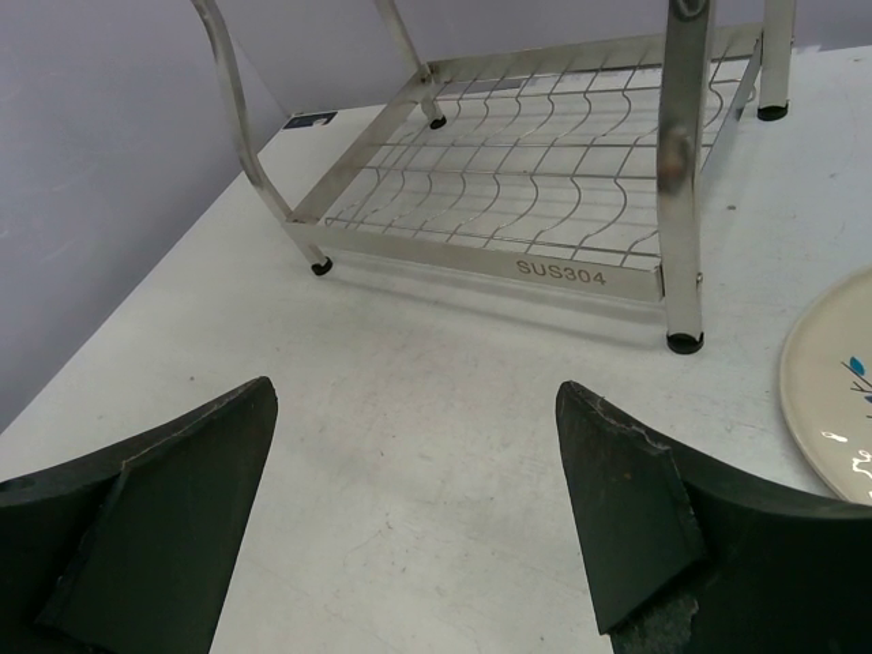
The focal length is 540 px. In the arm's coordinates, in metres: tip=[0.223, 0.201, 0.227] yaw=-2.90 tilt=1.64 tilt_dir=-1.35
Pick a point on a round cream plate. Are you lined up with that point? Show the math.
Round cream plate: at (827, 348)
Spot straight below the gripper: (574, 609)
Gap right in the picture ≈ 0.177 m
Gap up in the picture ≈ 0.124 m
Picture right, in the arm's axes = (cos(yaw), sin(yaw)) = (cos(-2.90), sin(-2.90)) = (-0.971, -0.239)
Picture up, in the arm's axes = (-sin(yaw), cos(yaw)) = (0.239, -0.971)
Move = gap right · picture right + gap up · picture up = 0.177 · (-0.971, -0.239) + 0.124 · (0.239, -0.971) = (-0.142, -0.163) m
Goal = tip + move = (0.223, 0.201) + (-0.142, -0.163) = (0.081, 0.038) m
Length of the move = √((-0.142)² + (-0.163)²) = 0.216 m
Lined up (within 0.02 m)? 0.216 ≥ 0.02, so no
